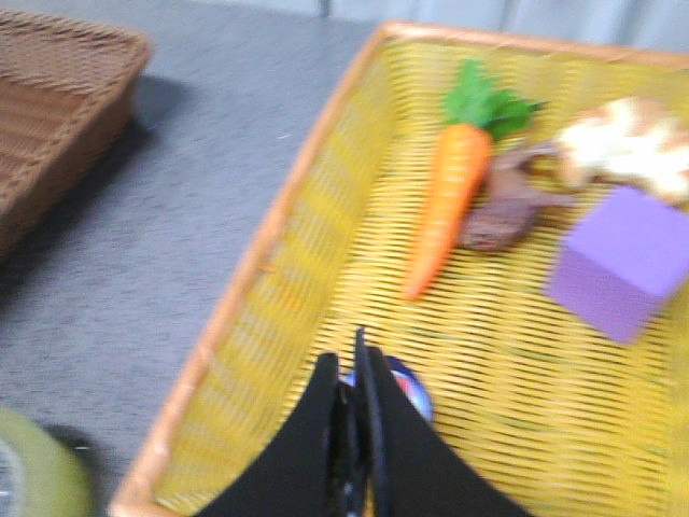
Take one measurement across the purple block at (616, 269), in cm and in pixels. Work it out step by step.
True span ≈ 8.2 cm
Opposite edges: (583, 318), (662, 204)
Span in the image = sqrt((662 - 583)^2 + (318 - 204)^2) = 139 px
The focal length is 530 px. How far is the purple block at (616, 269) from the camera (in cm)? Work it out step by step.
Distance from the camera = focal length * true span / span in the image = 530 * 8.2 / 139 = 31.3 cm
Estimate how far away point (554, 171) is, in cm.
39.0
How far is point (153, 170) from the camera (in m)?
0.455
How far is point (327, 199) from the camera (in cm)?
37.4
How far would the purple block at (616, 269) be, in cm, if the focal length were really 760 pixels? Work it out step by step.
Distance from the camera = focal length * true span / span in the image = 760 * 8.2 / 139 = 44.8 cm
